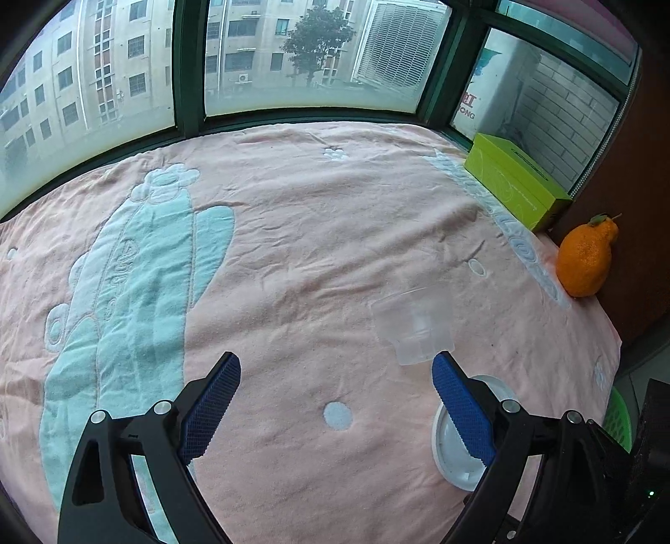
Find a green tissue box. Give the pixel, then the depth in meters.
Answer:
[515,180], 0.353 meters

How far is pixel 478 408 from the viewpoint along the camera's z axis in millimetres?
70

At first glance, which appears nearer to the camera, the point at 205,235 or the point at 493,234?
the point at 205,235

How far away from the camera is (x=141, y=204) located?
0.239 metres

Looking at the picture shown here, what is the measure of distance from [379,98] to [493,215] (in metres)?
0.408

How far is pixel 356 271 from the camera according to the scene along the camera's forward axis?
234 mm

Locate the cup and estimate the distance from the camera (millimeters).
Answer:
(415,329), 210 millimeters

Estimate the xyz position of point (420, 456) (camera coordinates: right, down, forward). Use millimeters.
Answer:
(62, 124, 149)

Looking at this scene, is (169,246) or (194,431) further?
(169,246)

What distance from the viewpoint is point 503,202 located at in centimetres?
39.2

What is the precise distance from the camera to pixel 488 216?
0.354 m

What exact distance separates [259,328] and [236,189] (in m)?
0.182

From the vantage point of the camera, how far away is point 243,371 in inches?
6.53

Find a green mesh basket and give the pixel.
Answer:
(620,423)

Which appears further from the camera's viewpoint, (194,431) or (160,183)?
(160,183)

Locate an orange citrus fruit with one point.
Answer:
(586,262)

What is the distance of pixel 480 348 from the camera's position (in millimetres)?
209

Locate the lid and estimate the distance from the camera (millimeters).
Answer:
(450, 456), 147 millimeters

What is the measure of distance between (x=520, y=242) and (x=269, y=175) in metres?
0.395

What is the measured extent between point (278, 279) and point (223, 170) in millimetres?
194

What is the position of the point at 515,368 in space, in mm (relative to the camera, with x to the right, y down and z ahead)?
(181, 83, 201)

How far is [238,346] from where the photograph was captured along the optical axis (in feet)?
0.576
